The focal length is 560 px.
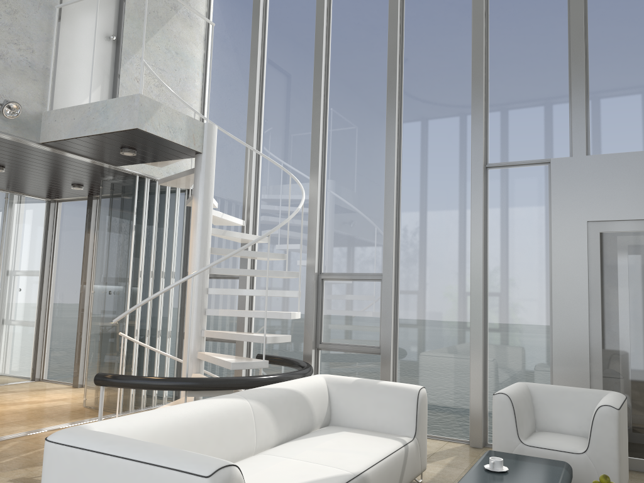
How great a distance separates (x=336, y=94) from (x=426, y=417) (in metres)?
3.84

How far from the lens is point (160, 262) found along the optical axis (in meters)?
6.72

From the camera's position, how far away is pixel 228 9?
290 inches

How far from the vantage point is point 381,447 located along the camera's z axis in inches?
142

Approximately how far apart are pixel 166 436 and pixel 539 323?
145 inches

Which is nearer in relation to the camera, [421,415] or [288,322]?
[421,415]

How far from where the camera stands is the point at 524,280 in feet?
17.3

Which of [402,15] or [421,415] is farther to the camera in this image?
[402,15]

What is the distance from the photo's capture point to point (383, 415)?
410cm

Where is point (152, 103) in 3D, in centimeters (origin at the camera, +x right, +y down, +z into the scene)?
(-147, -120, 483)

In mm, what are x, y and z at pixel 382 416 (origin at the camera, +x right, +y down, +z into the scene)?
(443, 1287, 4113)

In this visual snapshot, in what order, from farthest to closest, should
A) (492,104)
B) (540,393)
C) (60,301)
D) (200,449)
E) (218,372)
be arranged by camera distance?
(60,301) > (218,372) > (492,104) > (540,393) > (200,449)

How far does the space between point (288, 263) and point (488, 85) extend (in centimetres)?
291

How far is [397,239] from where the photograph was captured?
5.90 m

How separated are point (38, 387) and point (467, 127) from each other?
6.53 meters

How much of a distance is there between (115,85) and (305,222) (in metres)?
2.58

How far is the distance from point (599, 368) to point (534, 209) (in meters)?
1.53

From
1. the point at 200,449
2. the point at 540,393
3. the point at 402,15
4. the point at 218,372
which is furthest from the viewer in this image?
the point at 218,372

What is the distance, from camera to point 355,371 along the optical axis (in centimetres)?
597

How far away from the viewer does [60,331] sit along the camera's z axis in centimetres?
817

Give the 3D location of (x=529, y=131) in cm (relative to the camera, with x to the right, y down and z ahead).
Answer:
(201, -106, 541)

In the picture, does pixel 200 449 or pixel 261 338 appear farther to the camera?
pixel 261 338

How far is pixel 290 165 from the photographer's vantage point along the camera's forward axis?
6635 millimetres
